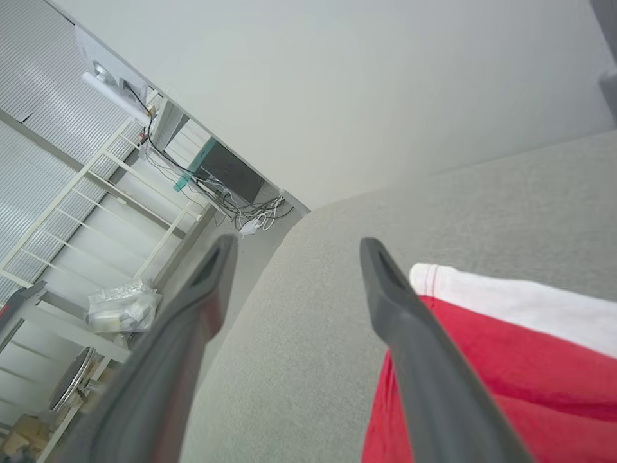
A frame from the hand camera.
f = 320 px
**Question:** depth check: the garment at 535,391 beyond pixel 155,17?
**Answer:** no

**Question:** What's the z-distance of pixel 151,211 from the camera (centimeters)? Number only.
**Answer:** 268.1

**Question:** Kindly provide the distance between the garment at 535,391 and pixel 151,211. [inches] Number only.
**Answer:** 115.5

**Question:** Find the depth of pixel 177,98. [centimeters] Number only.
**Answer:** 102.2

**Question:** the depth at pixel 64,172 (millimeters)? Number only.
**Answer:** 2400

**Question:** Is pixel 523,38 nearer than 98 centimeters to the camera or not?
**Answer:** yes

